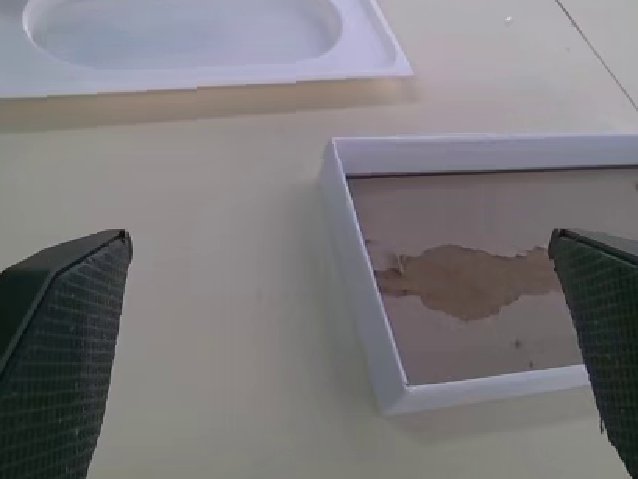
Is the spot at <417, 248> located more distant from the camera compared to the spot at <479, 120>?
Answer: No.
Is the spot at <559, 209> less than 12cm away from where the picture was taken?
Answer: No.
How much is the distance from the spot at <559, 209> to the spot at <574, 300>?
Answer: 18.7cm.
Estimate how far from the lens the spot at <574, 300> is.
Answer: 9.8cm.
Give me the depth of the spot at <267, 278>.
Answer: 21.9cm.
Please tell me the depth of the spot at <343, 33> as seen from the camera.
Answer: 30.4cm.
Along the viewing direction, how far away is the spot at <440, 83>?
Answer: 30.9cm.
